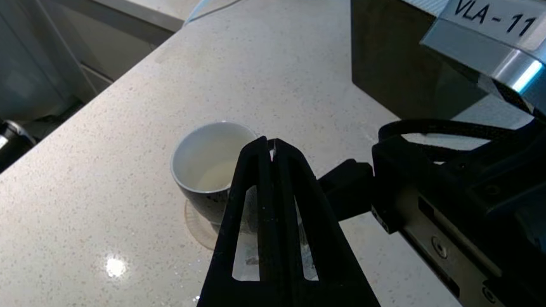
the spot at (514, 6) distance to camera: 14.6 centimetres
Euclidean the spot at (543, 208)–the spot at (225, 39): 58.8 centimetres
depth of the spot at (299, 61): 61.9 centimetres
camera proximity the spot at (543, 208) vs the spot at (225, 39): The spot at (543, 208)
the spot at (189, 111) camera range: 59.0 centimetres
